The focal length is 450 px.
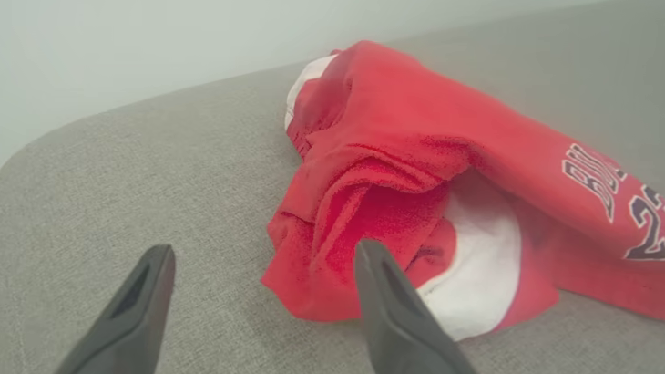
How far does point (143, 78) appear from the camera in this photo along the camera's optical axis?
544 millimetres

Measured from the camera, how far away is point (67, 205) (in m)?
0.246

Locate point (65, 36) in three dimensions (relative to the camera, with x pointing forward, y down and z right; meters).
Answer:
(0.463, -0.167, -0.293)

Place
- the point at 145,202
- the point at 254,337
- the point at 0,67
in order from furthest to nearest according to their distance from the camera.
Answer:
the point at 0,67 > the point at 145,202 > the point at 254,337

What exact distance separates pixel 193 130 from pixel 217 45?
1.066 ft

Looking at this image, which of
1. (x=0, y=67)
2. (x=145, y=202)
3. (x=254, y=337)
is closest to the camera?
(x=254, y=337)

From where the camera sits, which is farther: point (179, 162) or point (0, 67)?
point (0, 67)

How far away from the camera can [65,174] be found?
0.269m

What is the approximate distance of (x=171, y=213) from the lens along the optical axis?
9.14 inches

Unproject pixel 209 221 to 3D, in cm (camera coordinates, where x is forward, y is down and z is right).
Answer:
(22.7, 1.7, -6.5)

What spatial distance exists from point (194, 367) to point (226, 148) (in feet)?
0.471

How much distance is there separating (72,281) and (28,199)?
0.086 meters

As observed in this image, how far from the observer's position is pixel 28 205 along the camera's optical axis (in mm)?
249

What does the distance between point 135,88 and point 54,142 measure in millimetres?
262

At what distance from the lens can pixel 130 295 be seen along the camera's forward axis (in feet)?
0.276

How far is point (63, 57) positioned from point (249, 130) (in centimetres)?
32.9

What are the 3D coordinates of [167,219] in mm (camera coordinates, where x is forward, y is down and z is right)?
(230, 17, -89)

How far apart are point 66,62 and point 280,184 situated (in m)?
0.385

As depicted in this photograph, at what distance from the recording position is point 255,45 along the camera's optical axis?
60.9 centimetres

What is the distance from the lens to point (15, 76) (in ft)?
1.485

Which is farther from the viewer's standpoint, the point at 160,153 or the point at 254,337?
the point at 160,153

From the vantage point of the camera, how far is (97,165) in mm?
271
